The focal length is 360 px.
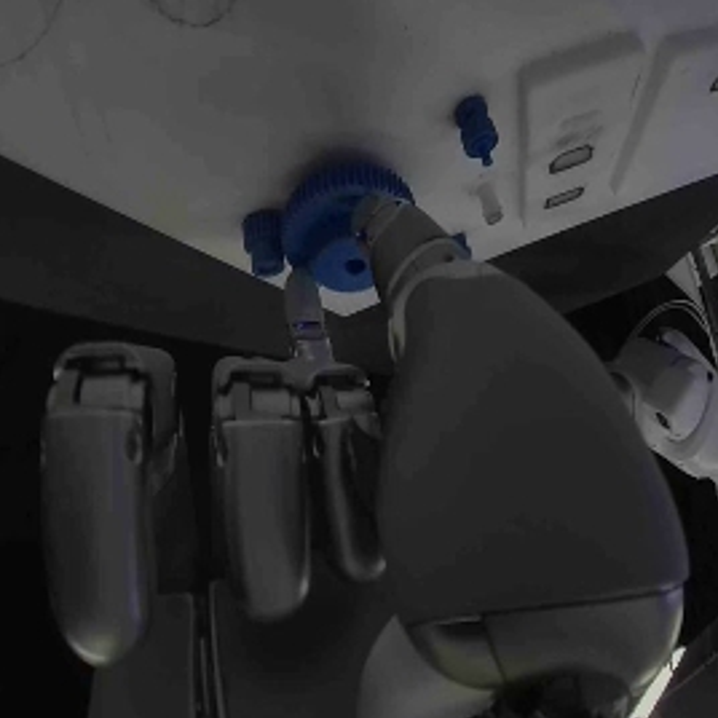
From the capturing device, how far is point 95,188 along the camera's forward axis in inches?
4.44

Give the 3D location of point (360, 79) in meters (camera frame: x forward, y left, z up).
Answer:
(0.103, 0.001, 0.073)

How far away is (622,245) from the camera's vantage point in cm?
30.8

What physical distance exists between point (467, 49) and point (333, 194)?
0.215 ft

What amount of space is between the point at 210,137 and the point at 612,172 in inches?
8.44

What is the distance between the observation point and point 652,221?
262 mm

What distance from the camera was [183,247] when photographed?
0.173 meters

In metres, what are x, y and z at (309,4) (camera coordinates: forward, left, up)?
(0.076, 0.015, 0.075)

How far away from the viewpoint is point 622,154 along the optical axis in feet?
0.486

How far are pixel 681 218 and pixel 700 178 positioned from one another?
0.107 meters

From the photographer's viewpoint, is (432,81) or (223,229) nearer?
(432,81)

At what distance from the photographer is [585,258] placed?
0.325m

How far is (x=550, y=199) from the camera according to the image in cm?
18.1

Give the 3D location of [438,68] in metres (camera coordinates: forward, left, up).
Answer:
(0.103, -0.026, 0.078)

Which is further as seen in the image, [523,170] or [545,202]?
[545,202]

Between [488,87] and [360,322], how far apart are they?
0.266 m

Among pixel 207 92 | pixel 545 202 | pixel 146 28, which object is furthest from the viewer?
pixel 545 202

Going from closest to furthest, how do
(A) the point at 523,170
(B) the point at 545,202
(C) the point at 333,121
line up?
(C) the point at 333,121 → (A) the point at 523,170 → (B) the point at 545,202

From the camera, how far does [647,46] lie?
9.0 centimetres

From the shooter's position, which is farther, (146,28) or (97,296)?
(97,296)

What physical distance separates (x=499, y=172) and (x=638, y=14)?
9.1 cm

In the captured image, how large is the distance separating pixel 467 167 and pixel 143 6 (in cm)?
14.2

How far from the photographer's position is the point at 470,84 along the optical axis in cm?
11.1
